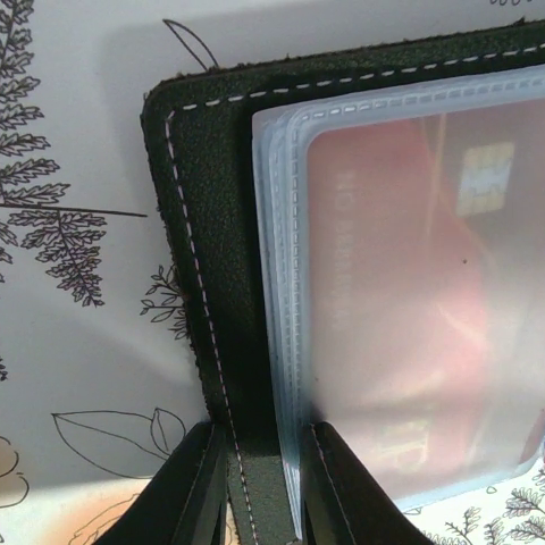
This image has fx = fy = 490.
Across the image, toward the red credit card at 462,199, which way does the card holder at 201,108 need to go? Left or right? right
In the camera image, is the card holder at 201,108 up or down from the red credit card? up
